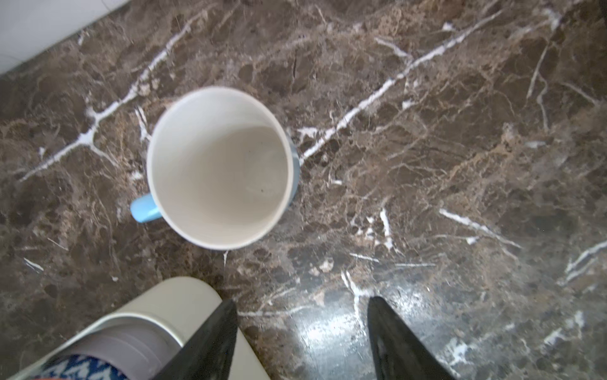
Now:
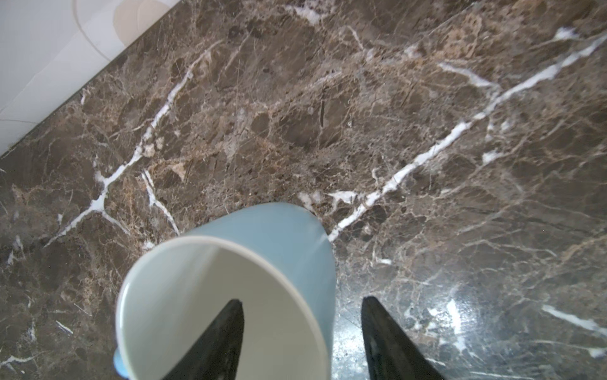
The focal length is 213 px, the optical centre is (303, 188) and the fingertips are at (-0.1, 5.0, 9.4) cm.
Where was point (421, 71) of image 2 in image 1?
[363, 42]
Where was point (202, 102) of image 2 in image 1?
[197, 52]
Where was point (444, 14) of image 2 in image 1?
[378, 5]
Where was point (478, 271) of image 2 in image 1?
[400, 187]
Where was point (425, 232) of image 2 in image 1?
[365, 158]
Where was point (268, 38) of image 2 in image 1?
[255, 6]
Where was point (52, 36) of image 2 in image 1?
out of view
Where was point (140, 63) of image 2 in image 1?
[142, 14]
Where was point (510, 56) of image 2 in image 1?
[418, 37]
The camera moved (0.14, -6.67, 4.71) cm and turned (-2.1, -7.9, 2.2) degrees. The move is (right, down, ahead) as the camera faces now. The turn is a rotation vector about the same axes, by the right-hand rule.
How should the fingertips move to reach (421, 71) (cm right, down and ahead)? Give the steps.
In image 1: (363, 42)
Lens distortion: small, but non-square pixels can throw off triangulation
Depth by eye: about 13.9 cm
Right of the camera: about 7.7 cm
Down from the camera: about -7.2 cm
From the fingertips = (right, down, depth) - fingertips = (7.7, -7.2, 13.9) - (-0.1, 5.0, 9.4) = (7.8, -12.2, 4.5) cm
Would the fingertips close on that exact spot? no
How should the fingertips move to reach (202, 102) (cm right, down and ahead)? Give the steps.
In image 1: (197, 52)
Lens distortion: small, but non-square pixels can throw off triangulation
Depth by eye: about 17.5 cm
Right of the camera: about -8.3 cm
Down from the camera: about -6.6 cm
From the fingertips = (right, down, depth) - fingertips = (-8.3, -6.6, 17.5) - (-0.1, 5.0, 9.4) = (-8.2, -11.6, 8.1) cm
Would the fingertips close on that exact spot? no
